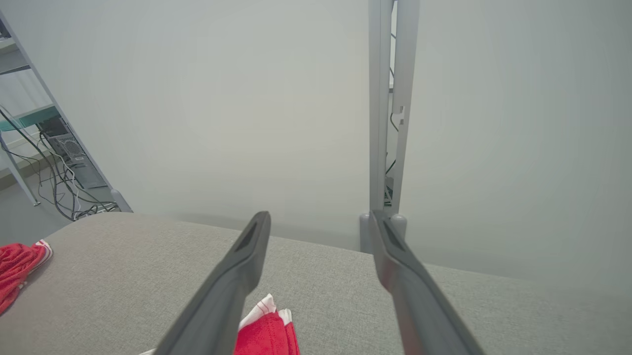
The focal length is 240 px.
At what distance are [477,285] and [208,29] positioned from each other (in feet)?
2.005

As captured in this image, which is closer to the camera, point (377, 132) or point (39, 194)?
point (377, 132)

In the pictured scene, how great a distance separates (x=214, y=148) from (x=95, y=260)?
333 millimetres

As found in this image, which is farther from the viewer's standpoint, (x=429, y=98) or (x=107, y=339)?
(x=429, y=98)

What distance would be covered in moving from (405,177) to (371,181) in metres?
0.073

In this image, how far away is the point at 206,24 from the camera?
461 millimetres

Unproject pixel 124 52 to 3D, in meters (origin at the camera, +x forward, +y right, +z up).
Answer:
(0.536, -0.433, 0.286)

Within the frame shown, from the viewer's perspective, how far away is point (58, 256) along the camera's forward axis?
1.270ft

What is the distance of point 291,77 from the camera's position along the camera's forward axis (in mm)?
475

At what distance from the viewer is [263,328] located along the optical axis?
27.5 centimetres

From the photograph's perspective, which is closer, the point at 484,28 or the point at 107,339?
the point at 107,339

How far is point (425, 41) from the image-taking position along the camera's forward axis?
38.6 centimetres

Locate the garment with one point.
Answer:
(15, 266)

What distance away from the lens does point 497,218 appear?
500mm

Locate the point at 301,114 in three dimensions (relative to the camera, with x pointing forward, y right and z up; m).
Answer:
(0.509, -0.027, 0.131)

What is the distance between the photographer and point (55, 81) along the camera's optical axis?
64.9 centimetres

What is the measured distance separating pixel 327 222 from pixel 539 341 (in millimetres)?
453

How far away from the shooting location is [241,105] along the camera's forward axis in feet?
1.757
